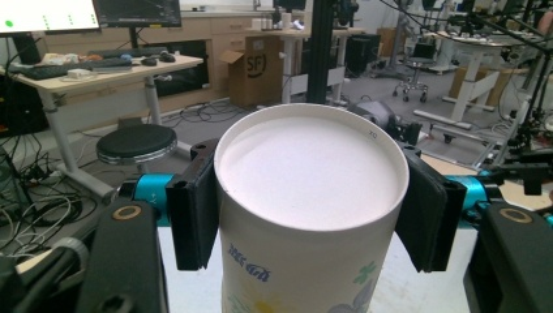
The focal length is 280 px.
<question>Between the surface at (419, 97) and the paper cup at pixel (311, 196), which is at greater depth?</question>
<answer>My answer is the surface at (419, 97).</answer>
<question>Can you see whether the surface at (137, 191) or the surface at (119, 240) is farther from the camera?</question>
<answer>It's the surface at (137, 191).</answer>
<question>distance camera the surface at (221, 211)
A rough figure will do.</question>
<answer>It's about 8cm away.</answer>
